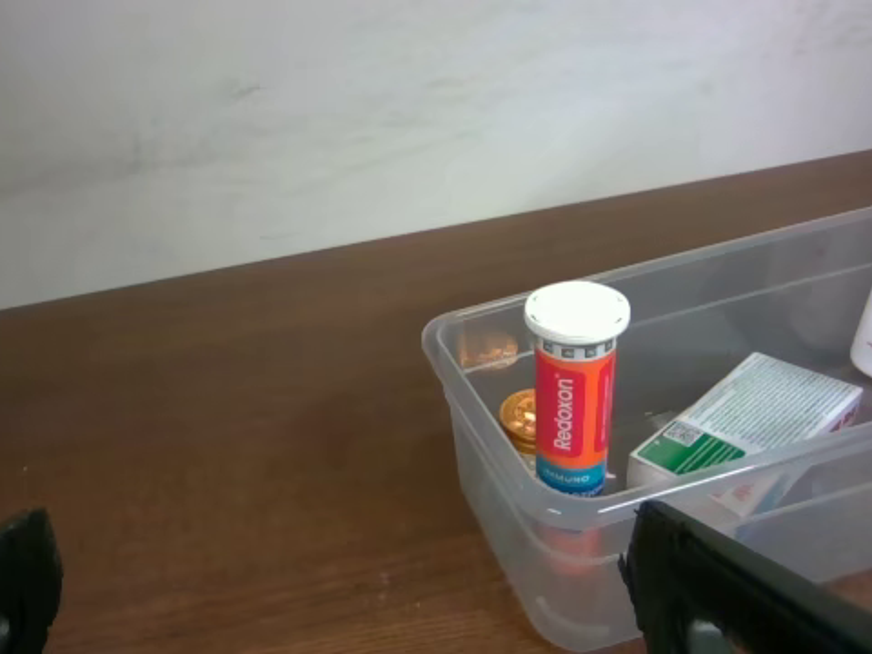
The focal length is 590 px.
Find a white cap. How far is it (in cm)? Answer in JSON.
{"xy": [574, 309], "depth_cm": 20.6}
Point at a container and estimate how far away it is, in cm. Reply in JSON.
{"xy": [760, 293], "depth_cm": 31.7}
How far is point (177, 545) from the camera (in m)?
0.32
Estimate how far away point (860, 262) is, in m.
0.32
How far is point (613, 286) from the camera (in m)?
0.30
